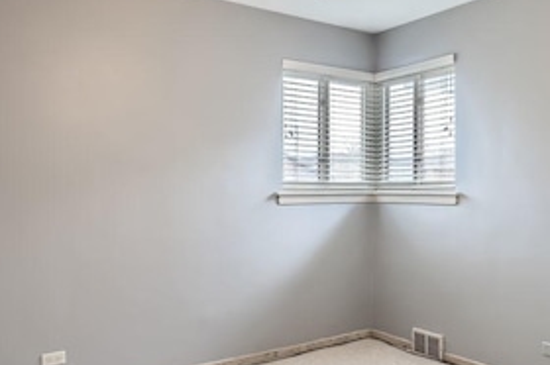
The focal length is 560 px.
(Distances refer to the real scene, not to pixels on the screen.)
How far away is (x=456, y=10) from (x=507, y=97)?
828mm

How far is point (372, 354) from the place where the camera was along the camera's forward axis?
4355 millimetres

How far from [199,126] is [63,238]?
116 cm

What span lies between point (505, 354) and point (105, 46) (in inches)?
132

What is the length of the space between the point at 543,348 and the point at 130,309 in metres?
2.71

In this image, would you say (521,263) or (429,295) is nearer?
(521,263)

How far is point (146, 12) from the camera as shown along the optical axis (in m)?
3.89

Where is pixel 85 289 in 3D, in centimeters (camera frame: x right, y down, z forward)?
(-116, 68, 368)

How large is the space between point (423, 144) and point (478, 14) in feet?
3.52

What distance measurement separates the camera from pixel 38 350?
352 cm

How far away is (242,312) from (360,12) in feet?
8.09

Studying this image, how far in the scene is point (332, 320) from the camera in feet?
15.3

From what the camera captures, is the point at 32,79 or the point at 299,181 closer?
the point at 32,79

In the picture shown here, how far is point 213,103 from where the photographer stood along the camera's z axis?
415 centimetres

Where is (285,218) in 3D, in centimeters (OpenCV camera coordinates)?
(11, 29, 446)

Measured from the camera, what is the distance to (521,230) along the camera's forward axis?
3600 millimetres

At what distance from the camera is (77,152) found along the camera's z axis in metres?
3.67

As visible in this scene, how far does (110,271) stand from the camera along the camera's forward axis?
3757 mm

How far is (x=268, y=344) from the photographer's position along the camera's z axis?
4340 millimetres

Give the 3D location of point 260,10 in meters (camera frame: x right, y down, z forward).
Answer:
(-0.09, -1.29, 4.35)

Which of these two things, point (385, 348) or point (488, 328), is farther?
point (385, 348)
